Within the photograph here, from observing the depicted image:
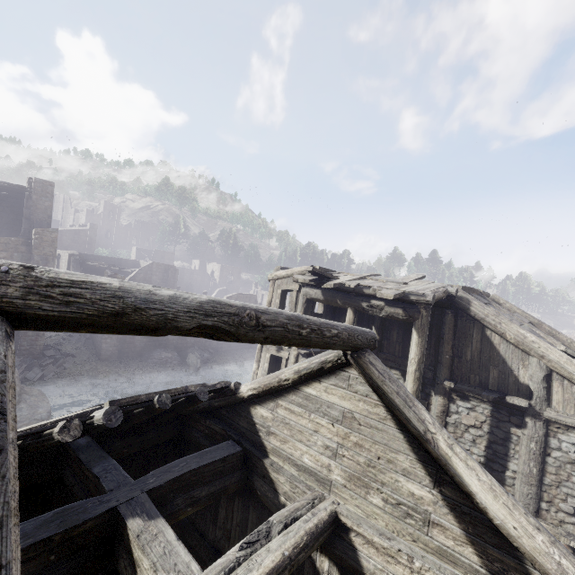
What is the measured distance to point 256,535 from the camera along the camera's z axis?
3.89 m

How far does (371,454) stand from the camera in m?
4.57

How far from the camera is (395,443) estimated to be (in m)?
4.39

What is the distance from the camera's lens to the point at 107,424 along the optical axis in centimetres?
404

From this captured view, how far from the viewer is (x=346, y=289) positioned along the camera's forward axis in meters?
9.78

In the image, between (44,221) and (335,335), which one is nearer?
(335,335)

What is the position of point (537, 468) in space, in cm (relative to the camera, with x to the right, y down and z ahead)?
(670, 485, 770)

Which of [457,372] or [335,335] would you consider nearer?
[335,335]

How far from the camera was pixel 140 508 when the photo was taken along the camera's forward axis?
4.00 m

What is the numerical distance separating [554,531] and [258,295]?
4909 cm

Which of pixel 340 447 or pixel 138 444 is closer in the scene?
pixel 340 447

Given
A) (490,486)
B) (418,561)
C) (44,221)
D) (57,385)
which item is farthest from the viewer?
(44,221)

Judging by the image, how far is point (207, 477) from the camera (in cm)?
519

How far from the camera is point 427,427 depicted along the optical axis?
4.07 metres

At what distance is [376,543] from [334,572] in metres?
1.18

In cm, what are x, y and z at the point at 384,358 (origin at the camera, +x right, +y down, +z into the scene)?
(373, 270, 1101)

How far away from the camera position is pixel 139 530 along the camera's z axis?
12.0 ft

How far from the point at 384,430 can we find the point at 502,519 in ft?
5.24

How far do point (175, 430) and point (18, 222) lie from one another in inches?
1176

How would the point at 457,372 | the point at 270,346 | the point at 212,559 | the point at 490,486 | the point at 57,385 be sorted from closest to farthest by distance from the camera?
the point at 490,486 < the point at 212,559 < the point at 457,372 < the point at 270,346 < the point at 57,385

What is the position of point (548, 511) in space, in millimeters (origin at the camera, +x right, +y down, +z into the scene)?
(6841, 5875, 7535)

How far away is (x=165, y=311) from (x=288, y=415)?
162 inches

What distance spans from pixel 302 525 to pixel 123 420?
3.88 metres
